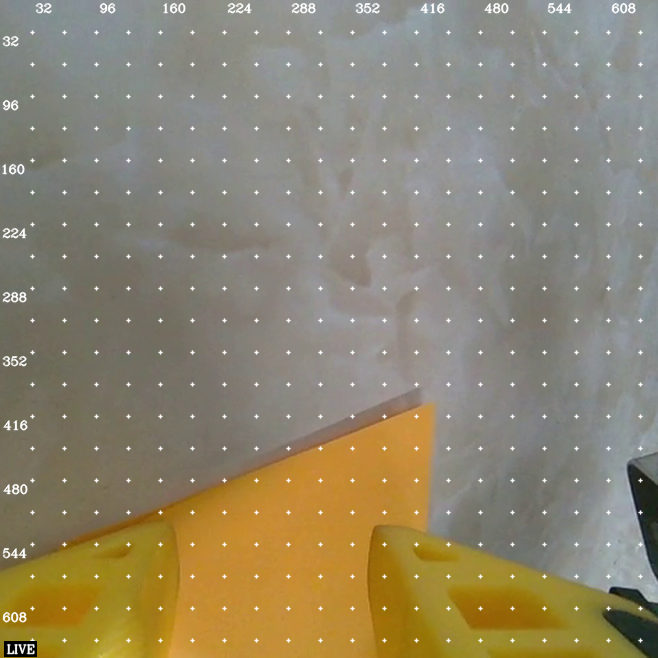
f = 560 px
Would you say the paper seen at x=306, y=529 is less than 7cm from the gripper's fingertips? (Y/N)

Y

